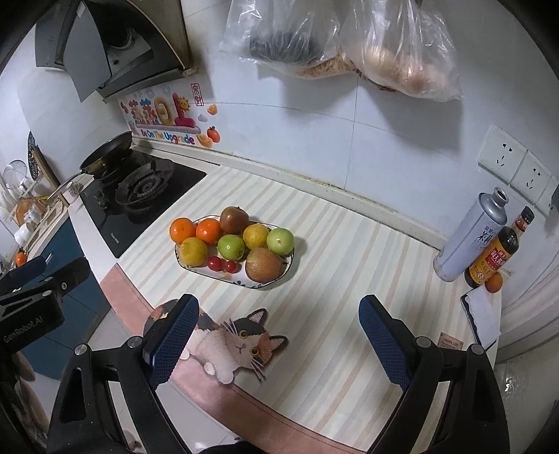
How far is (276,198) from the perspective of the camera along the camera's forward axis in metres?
0.586

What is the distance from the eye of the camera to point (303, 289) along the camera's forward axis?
42.3 cm

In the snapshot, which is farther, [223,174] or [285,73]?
[223,174]

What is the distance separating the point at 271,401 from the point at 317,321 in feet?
0.565

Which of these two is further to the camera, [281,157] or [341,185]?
[281,157]

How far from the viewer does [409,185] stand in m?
0.401

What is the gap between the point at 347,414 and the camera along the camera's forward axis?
0.867 feet

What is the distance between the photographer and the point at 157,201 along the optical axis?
0.628 m

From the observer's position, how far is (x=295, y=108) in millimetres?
424

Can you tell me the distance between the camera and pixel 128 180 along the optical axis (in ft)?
2.170

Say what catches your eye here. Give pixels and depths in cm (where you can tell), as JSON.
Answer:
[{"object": "red apple", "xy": [263, 264], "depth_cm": 38.8}, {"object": "sauce bottle", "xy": [496, 251]}, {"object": "white oval plate", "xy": [238, 280], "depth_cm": 42.5}, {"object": "metal can", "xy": [472, 234]}, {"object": "small orange", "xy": [493, 282]}, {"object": "cat-shaped mat", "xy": [231, 344], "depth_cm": 36.3}]

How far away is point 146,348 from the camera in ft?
0.218

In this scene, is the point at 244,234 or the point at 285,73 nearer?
the point at 285,73

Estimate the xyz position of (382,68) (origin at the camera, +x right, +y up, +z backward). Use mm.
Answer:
(132, 214, -186)

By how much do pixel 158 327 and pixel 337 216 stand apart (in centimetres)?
50.4

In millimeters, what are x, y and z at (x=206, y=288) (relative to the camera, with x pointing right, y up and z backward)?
(-153, -110, -437)

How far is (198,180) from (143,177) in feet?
0.830

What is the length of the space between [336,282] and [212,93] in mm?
595
